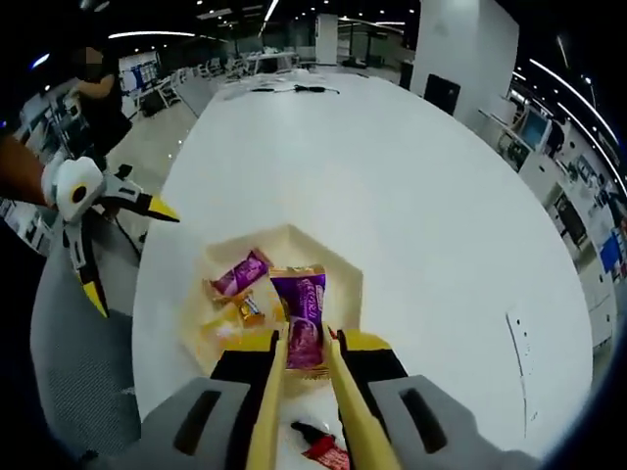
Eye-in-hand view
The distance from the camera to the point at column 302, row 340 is 115 millimeters.
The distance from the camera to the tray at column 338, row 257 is 242 millimeters.
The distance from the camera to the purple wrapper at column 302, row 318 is 123 millimeters.
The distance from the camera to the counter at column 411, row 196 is 355 millimeters.
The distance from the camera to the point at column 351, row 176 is 381 millimeters.
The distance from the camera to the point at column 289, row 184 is 365 millimeters.
